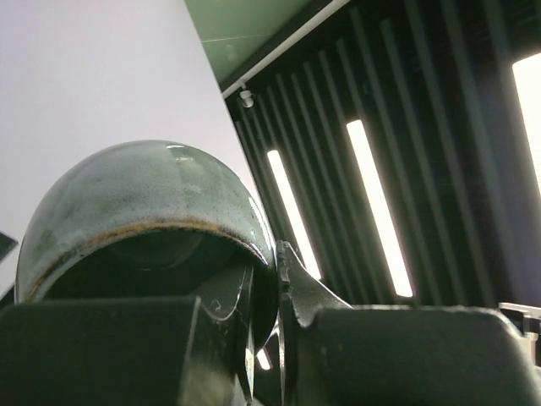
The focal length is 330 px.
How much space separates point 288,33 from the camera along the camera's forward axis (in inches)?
88.04

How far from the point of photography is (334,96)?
2.306 m

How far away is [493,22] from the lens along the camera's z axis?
1521mm

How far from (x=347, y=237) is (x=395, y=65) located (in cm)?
123.2

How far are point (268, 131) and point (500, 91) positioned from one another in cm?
172.7

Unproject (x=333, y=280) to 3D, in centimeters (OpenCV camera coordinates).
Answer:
(51.0, 61.2, 271.9)

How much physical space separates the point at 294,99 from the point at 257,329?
2.626 metres

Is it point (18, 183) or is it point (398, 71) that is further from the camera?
point (398, 71)

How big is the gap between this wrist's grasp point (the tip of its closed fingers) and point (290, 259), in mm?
34

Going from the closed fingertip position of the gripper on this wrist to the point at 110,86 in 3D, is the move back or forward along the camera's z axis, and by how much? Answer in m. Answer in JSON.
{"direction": "forward", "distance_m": 0.658}

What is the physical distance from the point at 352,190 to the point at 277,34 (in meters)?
1.227

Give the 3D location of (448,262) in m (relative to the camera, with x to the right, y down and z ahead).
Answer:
(1.068, 0.341, 1.977)

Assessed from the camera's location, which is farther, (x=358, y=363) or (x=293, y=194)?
(x=293, y=194)

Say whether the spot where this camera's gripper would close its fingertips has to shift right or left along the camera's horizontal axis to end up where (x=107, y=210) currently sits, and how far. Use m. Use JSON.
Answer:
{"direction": "left", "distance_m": 0.049}

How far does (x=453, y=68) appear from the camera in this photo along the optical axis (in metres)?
1.738

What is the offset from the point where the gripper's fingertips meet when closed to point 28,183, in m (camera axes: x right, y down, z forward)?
(-0.521, -0.069, 0.550)

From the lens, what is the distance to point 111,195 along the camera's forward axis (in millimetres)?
104

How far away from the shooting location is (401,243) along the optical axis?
2177 millimetres

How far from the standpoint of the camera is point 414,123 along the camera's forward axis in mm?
1922

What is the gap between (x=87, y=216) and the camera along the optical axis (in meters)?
0.101

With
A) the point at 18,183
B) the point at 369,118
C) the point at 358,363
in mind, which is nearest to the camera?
the point at 358,363

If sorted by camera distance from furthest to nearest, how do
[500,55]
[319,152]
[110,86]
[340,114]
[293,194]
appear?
1. [293,194]
2. [319,152]
3. [340,114]
4. [500,55]
5. [110,86]

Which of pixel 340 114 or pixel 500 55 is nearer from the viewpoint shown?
pixel 500 55

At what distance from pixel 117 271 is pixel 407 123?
214.5 cm

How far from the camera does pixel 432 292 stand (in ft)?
6.879

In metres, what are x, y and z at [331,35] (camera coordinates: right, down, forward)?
(0.411, -1.171, 2.241)

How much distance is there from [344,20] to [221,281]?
8.060ft
